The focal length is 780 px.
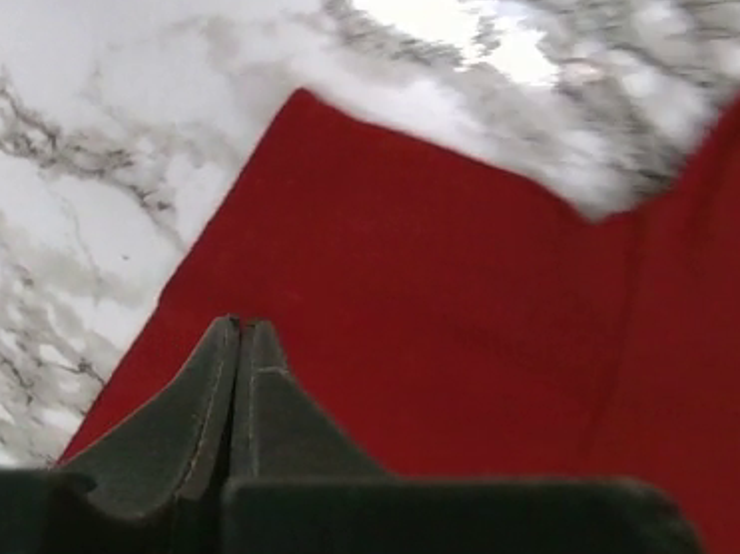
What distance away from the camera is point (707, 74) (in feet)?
0.68

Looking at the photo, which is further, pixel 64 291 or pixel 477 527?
pixel 64 291

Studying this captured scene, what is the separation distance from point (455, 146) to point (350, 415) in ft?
0.29

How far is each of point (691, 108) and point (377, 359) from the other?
0.11m

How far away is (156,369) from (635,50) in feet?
0.57

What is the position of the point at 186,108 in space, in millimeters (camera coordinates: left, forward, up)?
(58, 239, 53)

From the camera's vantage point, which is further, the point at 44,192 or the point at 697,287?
the point at 44,192

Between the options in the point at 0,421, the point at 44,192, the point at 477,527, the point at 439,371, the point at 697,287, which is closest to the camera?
the point at 477,527

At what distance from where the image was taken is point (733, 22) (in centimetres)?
20.2

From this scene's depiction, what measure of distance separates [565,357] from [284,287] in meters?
0.08

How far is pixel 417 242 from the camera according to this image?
0.23 meters

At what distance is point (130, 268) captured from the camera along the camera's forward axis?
0.25 metres

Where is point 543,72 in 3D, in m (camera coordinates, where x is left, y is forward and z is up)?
(-0.046, 0.214, 0.055)

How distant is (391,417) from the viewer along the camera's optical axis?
240mm

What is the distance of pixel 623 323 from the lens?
0.22 meters

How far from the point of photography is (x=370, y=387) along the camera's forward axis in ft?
0.79

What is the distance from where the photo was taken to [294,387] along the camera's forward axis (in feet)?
0.35

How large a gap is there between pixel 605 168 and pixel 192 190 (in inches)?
4.81

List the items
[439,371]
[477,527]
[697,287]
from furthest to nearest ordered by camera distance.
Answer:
1. [439,371]
2. [697,287]
3. [477,527]

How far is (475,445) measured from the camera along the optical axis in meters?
0.24

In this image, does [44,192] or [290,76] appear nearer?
[290,76]

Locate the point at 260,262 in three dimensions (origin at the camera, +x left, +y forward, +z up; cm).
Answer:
(3.4, 24.1, 0.5)

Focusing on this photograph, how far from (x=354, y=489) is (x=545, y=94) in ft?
0.64
